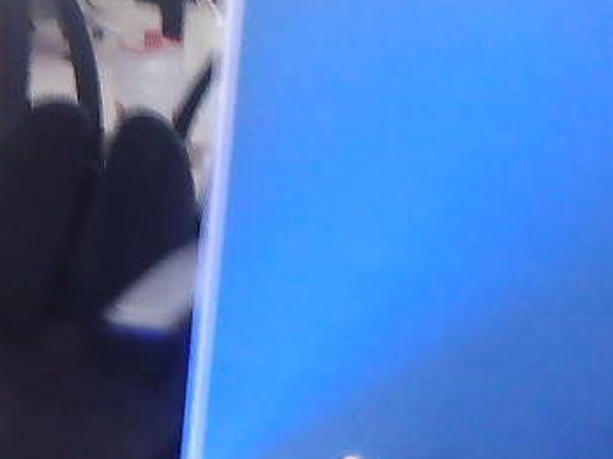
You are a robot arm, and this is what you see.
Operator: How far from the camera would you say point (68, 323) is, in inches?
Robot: 52.3 inches.
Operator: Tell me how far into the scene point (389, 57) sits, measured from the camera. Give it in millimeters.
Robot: 484 millimeters.
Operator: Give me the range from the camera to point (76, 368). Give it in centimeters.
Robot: 124.2 centimeters.
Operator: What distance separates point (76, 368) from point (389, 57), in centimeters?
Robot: 90.4 centimeters.
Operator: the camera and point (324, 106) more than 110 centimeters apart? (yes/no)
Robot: No.
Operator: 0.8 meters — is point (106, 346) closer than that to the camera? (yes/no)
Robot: No.
